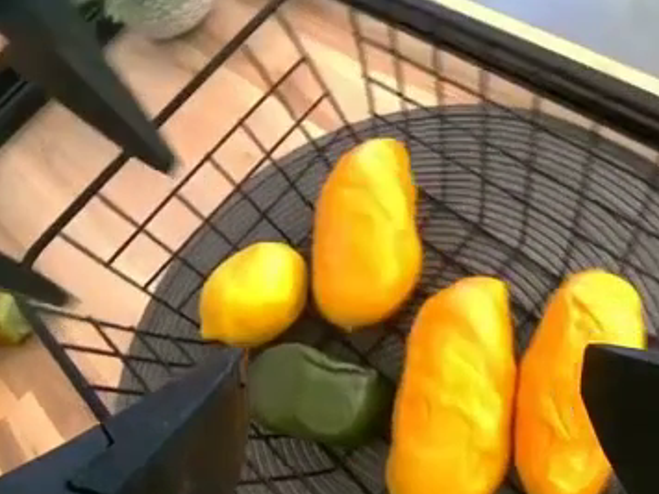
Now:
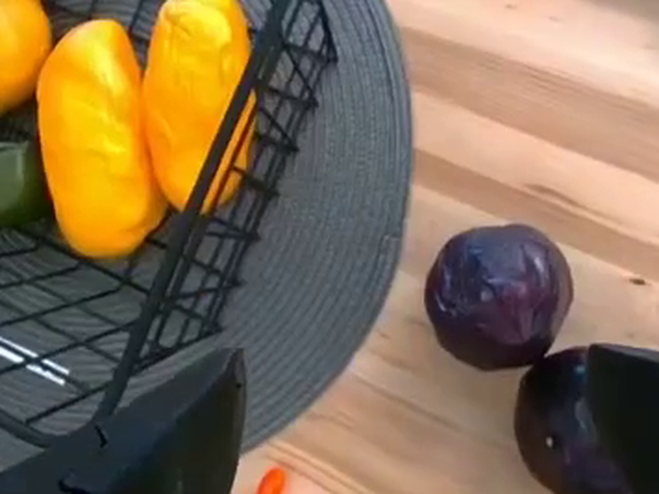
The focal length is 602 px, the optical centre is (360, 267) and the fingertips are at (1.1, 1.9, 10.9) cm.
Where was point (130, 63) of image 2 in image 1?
[509, 332]
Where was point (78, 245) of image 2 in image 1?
out of view
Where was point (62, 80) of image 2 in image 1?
[443, 329]
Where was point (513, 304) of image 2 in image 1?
out of view
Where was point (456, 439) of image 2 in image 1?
out of view
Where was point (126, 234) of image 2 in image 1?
out of view
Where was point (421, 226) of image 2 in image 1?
out of view
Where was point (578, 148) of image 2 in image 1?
out of view
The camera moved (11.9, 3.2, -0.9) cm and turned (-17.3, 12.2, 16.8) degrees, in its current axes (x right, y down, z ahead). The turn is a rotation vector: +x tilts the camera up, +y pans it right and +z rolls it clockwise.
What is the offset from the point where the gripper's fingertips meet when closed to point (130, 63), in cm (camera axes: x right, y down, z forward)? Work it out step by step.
Same point in image 1: (509, 332)
Lens distortion: small
Without the rotation = (509, 332) rotated by (17.3, -12.2, -16.8) degrees = (366, 124)
Parallax in x = 366 - 130 = 236 px
Pixels from centre = 366 - 360 = 6 px
Depth = (focal length * move right - pixels from centre * move ahead) / parallax = (602 * 11.9 - 6 * (-0.9)) / 236 = (7163.8 - (-5.4)) / 236 = 7169.2 / 236 = 30.4 cm
Right of the camera = (x - centre x) * depth / focal length = (130 - 360) * 30.4 / 602 = -11.6 cm
Down from the camera = (y - centre y) * depth / focal length = (63 - 267) * 30.4 / 602 = -10.3 cm
From the fingertips = (right, down, depth) - fingertips = (-11.6, -10.3, 30.4) - (1.1, 1.9, 10.9) = (-12.7, -12.2, 19.5) cm
Would the fingertips close on that exact spot? no
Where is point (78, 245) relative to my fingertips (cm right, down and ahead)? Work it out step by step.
Same point in image 1: out of view, so can't triangulate
Estimated depth: about 29.9 cm
Right of the camera = (x - centre x) * depth / focal length = (78 - 360) * 29.9 / 602 = -14.0 cm
Down from the camera = (y - centre y) * depth / focal length = (245 - 267) * 29.9 / 602 = -1.1 cm
From the fingertips = (right, down, depth) - fingertips = (-14.0, -1.1, 29.9) - (1.1, 1.9, 10.9) = (-15.1, -3.0, 19.0) cm
Would the fingertips close on that exact spot? no
